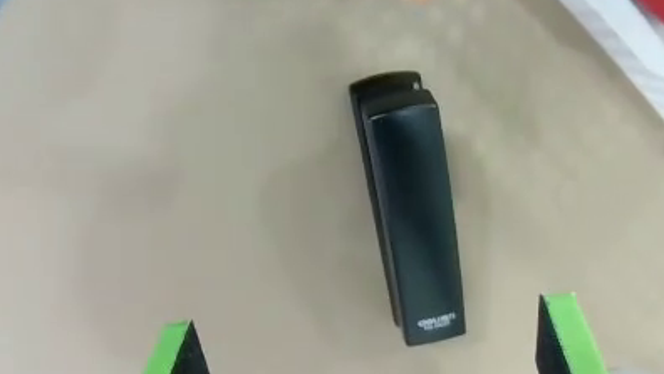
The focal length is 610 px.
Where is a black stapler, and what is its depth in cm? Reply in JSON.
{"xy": [409, 212], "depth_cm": 23.1}
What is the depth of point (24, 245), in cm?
28.6
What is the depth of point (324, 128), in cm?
27.6
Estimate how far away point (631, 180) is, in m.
0.280
